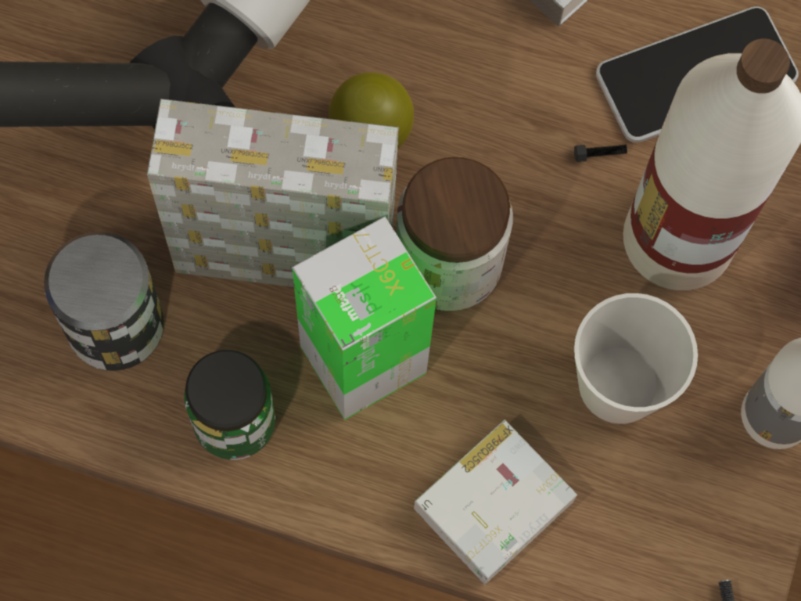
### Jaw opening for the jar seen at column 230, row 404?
6 centimeters

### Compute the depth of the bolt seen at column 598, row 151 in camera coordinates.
140 centimeters

